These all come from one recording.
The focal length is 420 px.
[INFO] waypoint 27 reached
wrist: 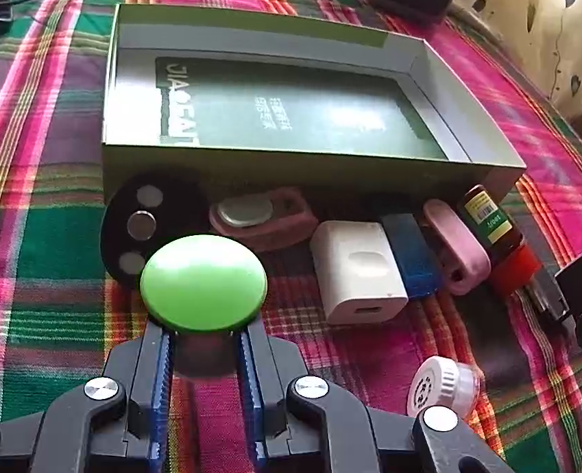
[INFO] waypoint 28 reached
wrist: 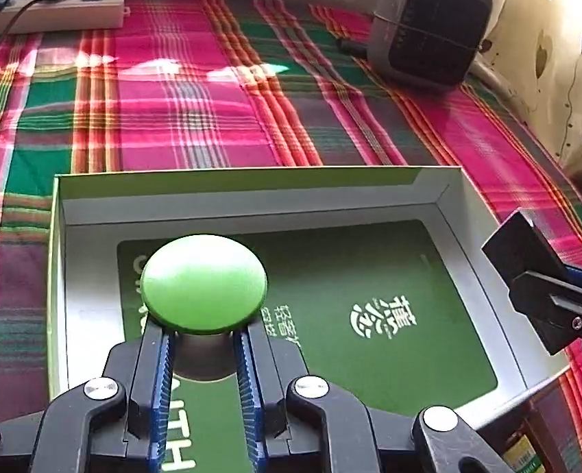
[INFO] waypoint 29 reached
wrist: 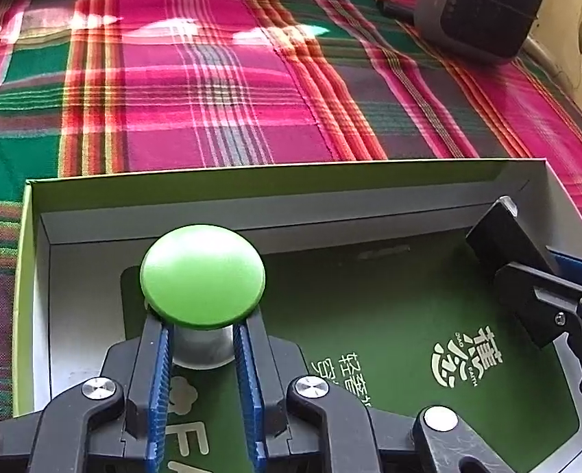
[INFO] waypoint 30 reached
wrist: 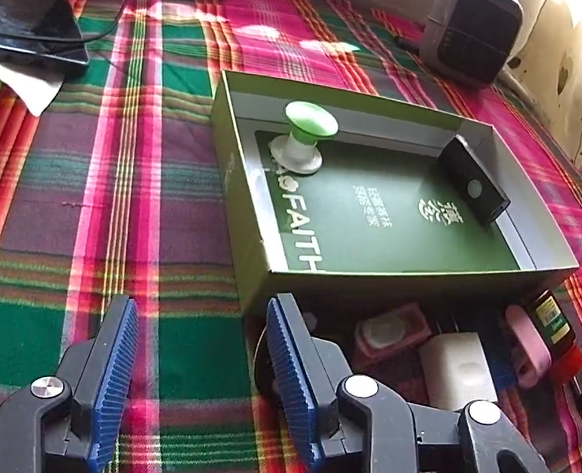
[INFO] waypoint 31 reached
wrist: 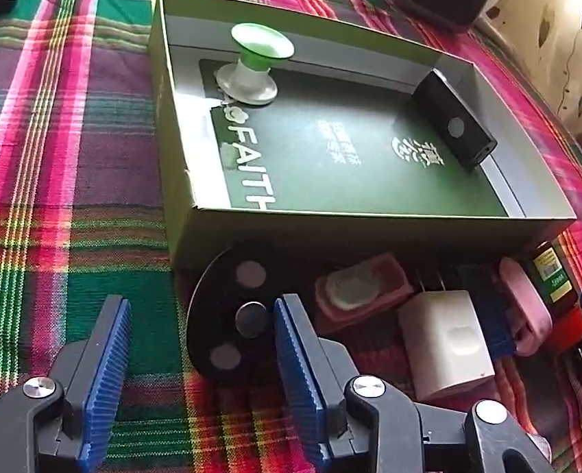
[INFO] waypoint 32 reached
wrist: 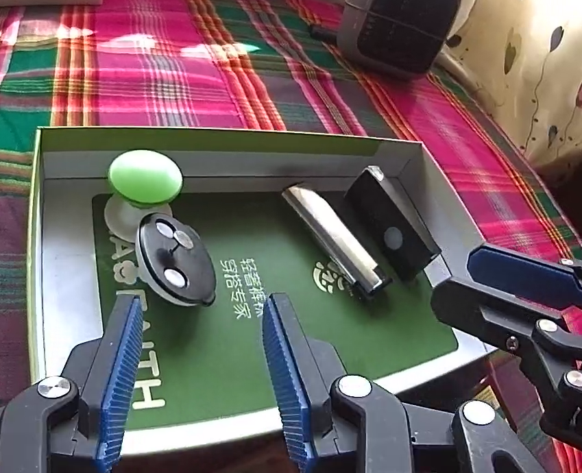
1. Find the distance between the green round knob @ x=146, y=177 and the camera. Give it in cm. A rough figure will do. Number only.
18
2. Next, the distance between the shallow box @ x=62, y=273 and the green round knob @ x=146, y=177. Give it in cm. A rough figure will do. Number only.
6
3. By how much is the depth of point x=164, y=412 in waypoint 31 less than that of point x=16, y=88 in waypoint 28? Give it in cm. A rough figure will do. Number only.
12
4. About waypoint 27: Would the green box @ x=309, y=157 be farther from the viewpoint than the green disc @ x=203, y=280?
Yep.
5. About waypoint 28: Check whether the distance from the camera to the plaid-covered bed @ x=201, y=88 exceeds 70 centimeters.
Nope.
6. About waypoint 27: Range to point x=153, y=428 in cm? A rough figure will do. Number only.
7
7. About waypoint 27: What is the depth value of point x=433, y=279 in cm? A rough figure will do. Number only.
19
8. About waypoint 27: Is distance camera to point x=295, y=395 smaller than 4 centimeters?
Nope.
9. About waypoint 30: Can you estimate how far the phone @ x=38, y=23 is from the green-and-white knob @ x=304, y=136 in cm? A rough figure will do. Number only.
21
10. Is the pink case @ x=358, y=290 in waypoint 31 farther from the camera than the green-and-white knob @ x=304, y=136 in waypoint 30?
Nope.
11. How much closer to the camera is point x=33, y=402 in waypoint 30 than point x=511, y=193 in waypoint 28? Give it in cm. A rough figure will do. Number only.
28
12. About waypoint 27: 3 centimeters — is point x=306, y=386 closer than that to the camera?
Nope.
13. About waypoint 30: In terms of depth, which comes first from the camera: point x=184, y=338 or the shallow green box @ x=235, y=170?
point x=184, y=338
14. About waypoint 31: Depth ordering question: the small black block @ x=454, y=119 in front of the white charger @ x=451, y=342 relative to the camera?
Nope.
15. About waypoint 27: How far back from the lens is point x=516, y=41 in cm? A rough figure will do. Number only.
60
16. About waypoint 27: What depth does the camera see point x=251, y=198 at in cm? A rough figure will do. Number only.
17
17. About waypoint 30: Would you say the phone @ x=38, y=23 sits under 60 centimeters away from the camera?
Yep.
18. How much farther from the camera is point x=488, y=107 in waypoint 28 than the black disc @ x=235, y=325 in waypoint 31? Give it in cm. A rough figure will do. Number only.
33
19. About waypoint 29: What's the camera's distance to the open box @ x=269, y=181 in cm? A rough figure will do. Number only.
14
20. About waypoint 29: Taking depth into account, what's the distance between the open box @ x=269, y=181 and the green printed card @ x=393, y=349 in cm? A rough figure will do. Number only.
8
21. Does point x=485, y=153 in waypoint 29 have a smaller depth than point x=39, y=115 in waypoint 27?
Nope.
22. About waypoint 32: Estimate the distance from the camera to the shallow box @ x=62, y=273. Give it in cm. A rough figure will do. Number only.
16
